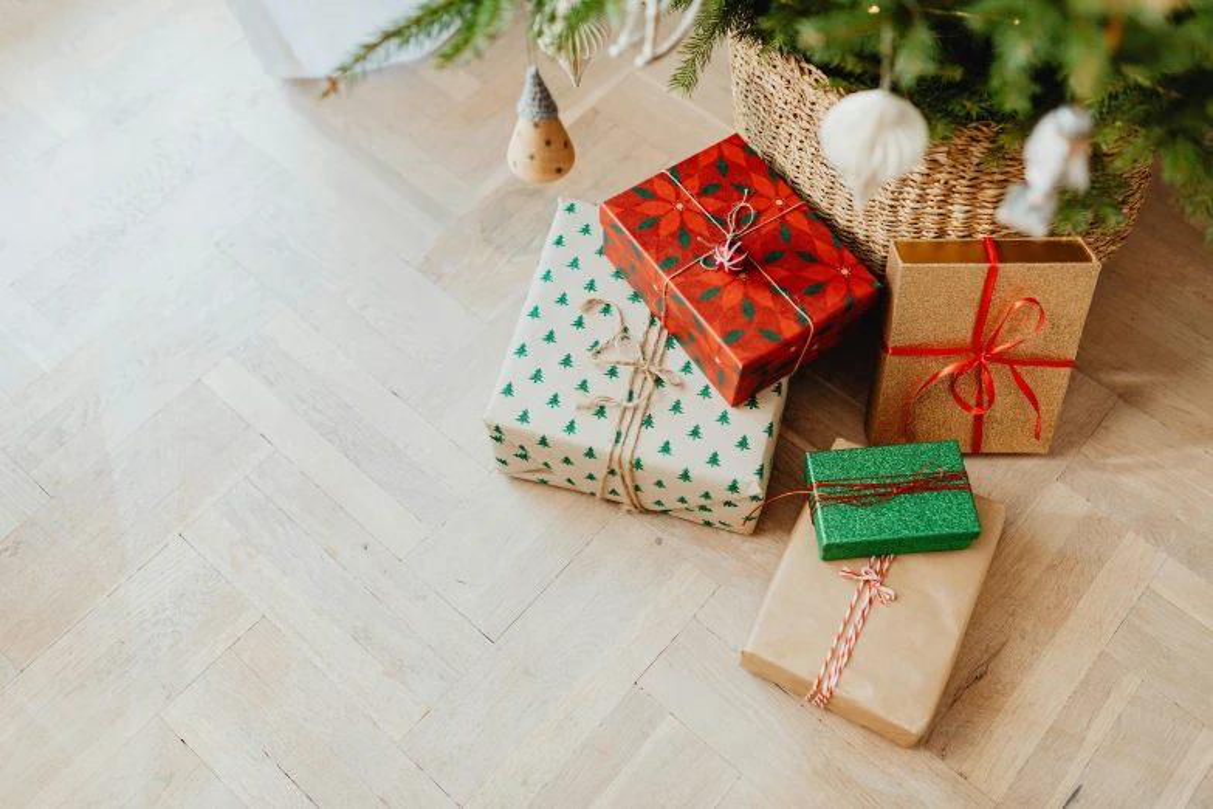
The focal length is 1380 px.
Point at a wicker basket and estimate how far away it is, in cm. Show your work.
Location: (903, 202)
Edges: (733, 109), (1114, 251)
Size in pixels = √((1114 - 733)² + (251 - 109)²) = 407 px
Actual size ≈ 35.7 cm
Distance = focal length · actual size / size in pixels = 1380 · 35.7 / 407 = 121.0 cm
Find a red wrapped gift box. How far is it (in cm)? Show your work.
Location: (736, 265)
Edges: (640, 185), (829, 346)
Size in pixels = √((829 - 640)² + (346 - 185)²) = 248 px
Actual size ≈ 22.4 cm
Distance = focal length · actual size / size in pixels = 1380 · 22.4 / 248 = 124.6 cm
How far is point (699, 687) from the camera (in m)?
1.270
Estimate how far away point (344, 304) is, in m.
1.452
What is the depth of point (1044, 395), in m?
1.289
